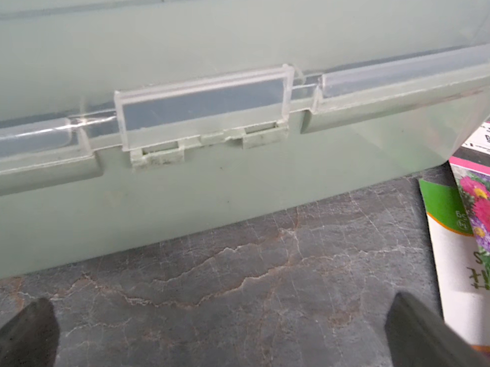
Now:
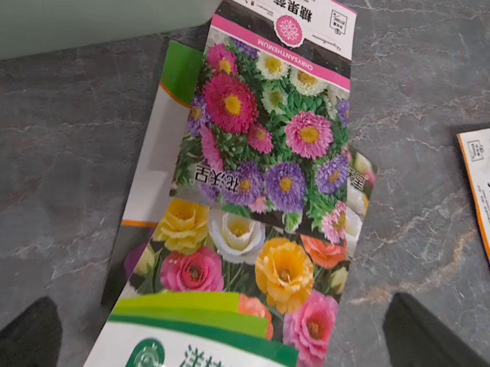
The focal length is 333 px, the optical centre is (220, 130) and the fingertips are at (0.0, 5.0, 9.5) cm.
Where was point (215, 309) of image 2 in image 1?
out of view
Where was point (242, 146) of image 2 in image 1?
out of view
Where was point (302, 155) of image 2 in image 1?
out of view
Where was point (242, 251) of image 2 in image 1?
out of view
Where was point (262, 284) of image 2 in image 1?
out of view
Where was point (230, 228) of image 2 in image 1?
out of view
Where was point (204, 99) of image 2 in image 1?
[479, 220]
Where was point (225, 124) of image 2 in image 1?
out of view
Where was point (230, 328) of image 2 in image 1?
out of view
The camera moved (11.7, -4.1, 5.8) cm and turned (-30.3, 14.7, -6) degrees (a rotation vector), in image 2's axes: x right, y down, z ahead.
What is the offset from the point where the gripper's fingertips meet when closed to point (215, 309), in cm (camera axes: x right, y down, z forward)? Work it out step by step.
Same point in image 1: out of view, so can't triangulate
Depth by eye ≈ 17.8 cm
Right of the camera ≈ -0.2 cm
Down from the camera ≈ 9.0 cm
From the fingertips = (right, down, depth) - fingertips = (-0.2, 9.0, 17.8) - (0.0, 5.0, 9.5) = (-0.2, 4.0, 8.3) cm
Between the fingers? no
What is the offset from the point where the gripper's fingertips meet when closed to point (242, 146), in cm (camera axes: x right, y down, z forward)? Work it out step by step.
Same point in image 1: out of view, so can't triangulate
Depth by eye ≈ 20.0 cm
Right of the camera = (x - centre x) × depth / focal length = (242 - 220) × 20.0 / 333 = 1.3 cm
Down from the camera = (y - centre y) × depth / focal length = (146 - 130) × 20.0 / 333 = 1.0 cm
From the fingertips = (right, down, depth) - fingertips = (1.3, 1.0, 20.0) - (0.0, 5.0, 9.5) = (1.3, -4.0, 10.5) cm
Between the fingers? no
